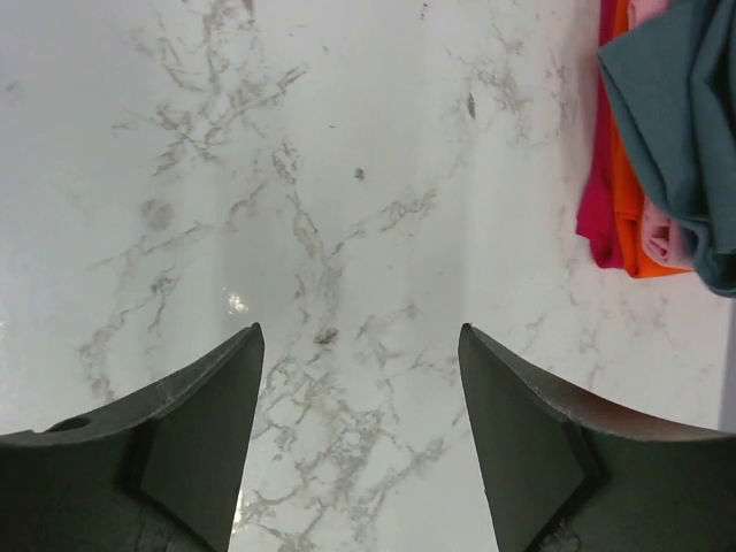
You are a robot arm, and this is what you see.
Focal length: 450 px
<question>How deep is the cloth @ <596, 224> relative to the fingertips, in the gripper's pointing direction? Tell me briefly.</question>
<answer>About 12.8 cm.</answer>
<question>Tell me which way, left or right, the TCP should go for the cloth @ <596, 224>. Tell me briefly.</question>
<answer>Right, that's it.</answer>
